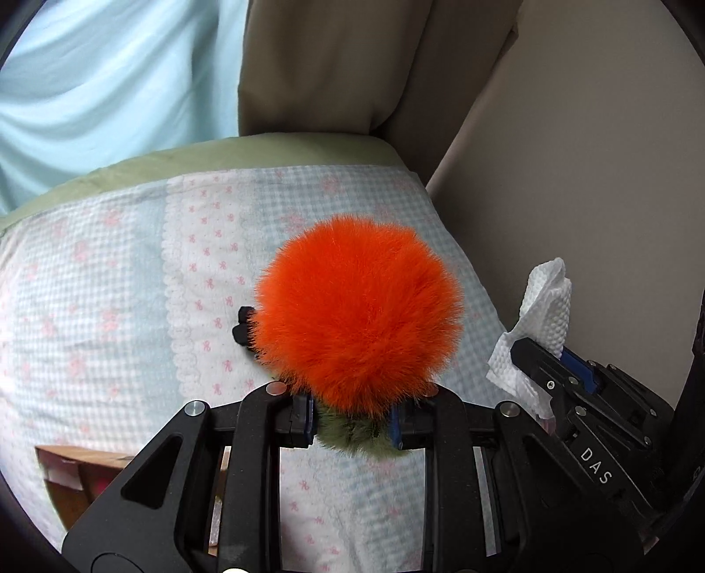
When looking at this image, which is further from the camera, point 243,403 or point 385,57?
point 385,57

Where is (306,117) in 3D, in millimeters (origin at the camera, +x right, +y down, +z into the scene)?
(-112, -361, 564)

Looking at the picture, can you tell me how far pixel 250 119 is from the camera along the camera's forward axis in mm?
544

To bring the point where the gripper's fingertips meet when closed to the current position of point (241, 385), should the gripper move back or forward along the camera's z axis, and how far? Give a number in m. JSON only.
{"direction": "forward", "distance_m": 0.184}

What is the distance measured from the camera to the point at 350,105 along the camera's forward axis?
546mm

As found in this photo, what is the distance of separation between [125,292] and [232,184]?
0.893 feet

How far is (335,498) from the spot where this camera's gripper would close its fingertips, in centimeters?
30.2

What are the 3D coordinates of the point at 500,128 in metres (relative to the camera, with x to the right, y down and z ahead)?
(0.355, -0.342, 0.522)

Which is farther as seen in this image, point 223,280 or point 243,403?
point 223,280

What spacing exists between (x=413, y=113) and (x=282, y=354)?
2.293 feet

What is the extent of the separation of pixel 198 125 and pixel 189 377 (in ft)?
2.340

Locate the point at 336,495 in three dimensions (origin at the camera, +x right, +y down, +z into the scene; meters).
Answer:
(-0.023, 0.300, 0.268)

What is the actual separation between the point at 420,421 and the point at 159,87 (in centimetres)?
86.5

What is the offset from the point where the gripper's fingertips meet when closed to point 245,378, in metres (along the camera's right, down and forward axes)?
(-0.143, 0.109, 0.190)

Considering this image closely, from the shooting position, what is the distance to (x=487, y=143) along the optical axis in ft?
1.874

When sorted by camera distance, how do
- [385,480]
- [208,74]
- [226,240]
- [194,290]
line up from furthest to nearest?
[208,74]
[226,240]
[194,290]
[385,480]

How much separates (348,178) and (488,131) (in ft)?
1.261

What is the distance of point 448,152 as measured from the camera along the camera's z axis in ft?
2.286

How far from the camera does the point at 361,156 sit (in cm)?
59.6

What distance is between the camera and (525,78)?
1.322ft

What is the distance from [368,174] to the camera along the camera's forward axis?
1.811 feet

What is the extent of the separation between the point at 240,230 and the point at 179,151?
0.940 feet

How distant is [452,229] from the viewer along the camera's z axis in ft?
2.489

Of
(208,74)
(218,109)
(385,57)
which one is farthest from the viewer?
(218,109)

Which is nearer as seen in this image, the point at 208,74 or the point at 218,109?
the point at 208,74

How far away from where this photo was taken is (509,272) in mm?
598

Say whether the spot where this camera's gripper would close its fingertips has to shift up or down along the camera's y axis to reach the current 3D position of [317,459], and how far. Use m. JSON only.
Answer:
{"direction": "down", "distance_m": 0.212}
